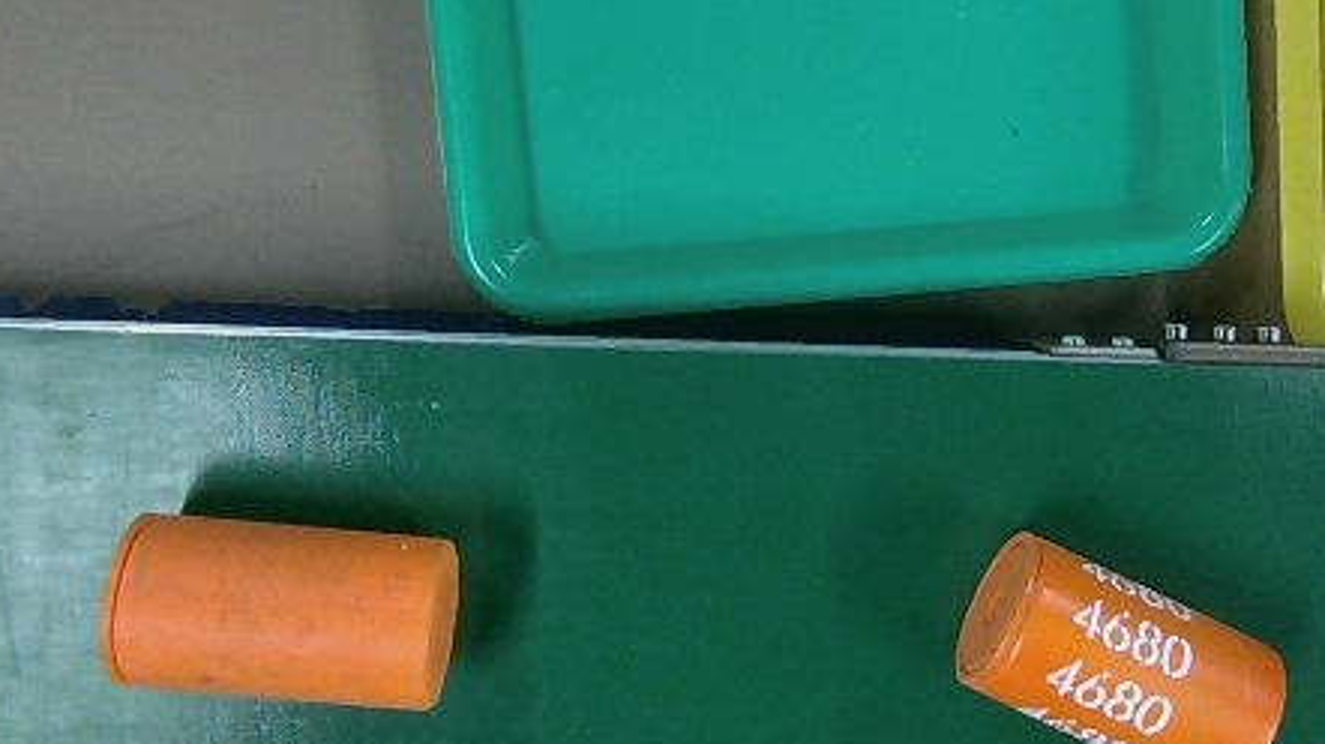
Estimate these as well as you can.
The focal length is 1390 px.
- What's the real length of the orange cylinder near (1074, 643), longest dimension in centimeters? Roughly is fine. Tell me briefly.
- I'd say 9 centimeters.
